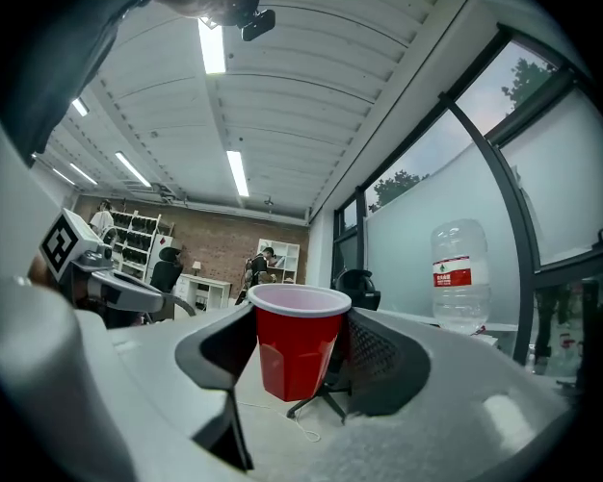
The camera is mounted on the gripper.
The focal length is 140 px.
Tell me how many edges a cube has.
A cube has twelve edges.
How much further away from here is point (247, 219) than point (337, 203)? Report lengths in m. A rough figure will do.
0.8
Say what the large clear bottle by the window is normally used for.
It is normally used to hold drinking water, often for a water dispenser.
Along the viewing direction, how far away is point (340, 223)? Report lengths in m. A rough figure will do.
2.8
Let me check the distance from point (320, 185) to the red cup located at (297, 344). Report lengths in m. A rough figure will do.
2.8
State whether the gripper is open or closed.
The gripper is partly open, with its jaws on either side of a cup.
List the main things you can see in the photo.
A cup, a gripper, a large clear bottle, an office chair, shelves, people in the background, windows and ceiling lights are in view.
